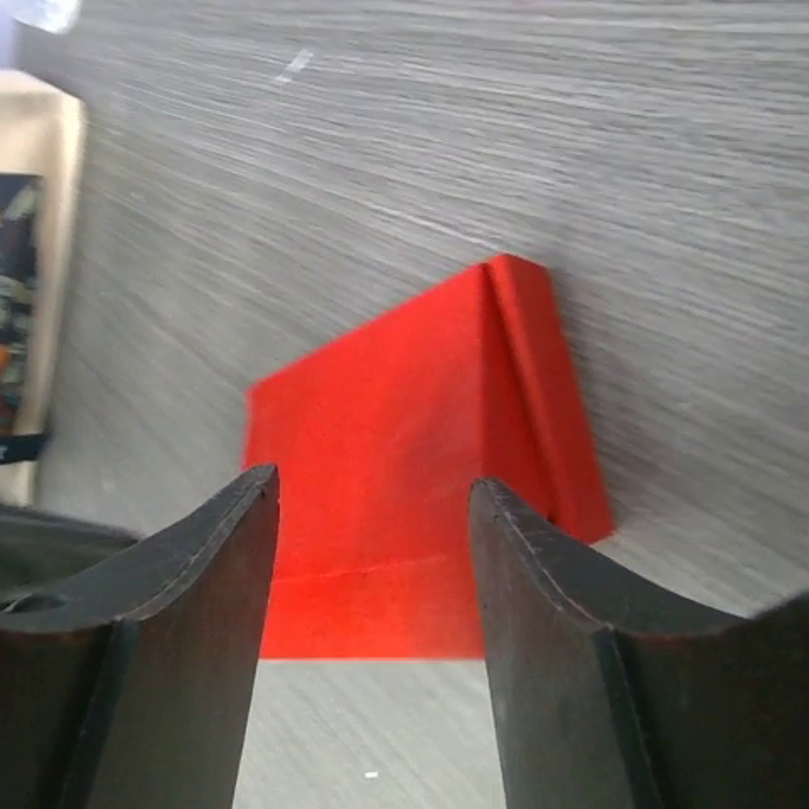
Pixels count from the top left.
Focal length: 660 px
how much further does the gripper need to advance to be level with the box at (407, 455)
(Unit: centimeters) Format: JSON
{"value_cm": 2.2}
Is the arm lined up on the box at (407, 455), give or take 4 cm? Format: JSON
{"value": true}
